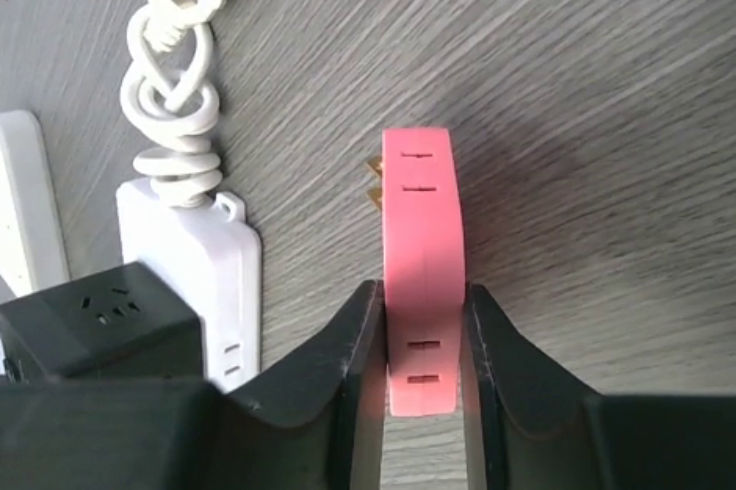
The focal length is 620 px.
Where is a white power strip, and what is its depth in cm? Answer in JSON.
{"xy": [201, 249], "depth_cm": 24.4}
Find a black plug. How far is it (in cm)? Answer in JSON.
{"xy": [116, 323], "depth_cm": 23.8}
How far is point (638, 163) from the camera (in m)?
0.14
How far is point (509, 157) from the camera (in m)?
0.16
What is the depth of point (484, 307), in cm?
12.1
